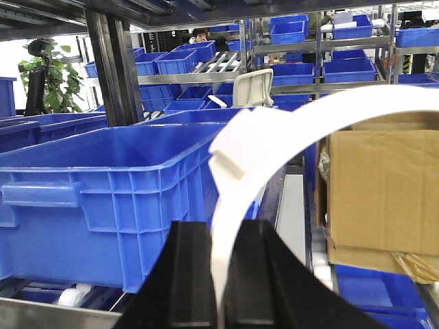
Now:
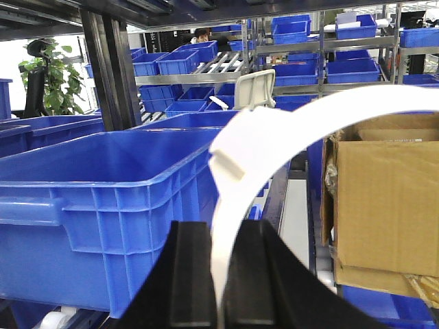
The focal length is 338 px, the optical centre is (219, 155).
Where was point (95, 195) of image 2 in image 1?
[111, 179]
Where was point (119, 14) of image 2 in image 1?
[122, 15]
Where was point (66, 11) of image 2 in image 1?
[71, 12]
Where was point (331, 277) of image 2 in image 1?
[325, 258]
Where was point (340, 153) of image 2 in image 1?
[332, 142]
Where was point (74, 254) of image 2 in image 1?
[90, 234]
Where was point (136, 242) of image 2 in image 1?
[148, 222]
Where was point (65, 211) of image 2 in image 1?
[83, 194]
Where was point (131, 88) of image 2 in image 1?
[134, 87]
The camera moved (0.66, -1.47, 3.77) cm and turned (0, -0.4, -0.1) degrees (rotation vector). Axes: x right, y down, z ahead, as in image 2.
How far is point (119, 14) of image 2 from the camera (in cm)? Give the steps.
Same point in image 1: (122, 15)
Lens distortion: small
Without the rotation = (122, 15) rotated by (0, 0.4, 0.1) degrees = (125, 15)
Parallax in x = 125 − 119 = 6 px, too small to triangulate
Depth by eye ≈ 91.7 cm
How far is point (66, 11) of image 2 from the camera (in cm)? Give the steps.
Same point in image 1: (71, 12)
Lens distortion: small
Without the rotation = (71, 12) rotated by (0, 0.4, 0.1) degrees = (74, 12)
Parallax in x = 74 − 66 = 8 px, too small to triangulate
Depth by eye ≈ 94.7 cm
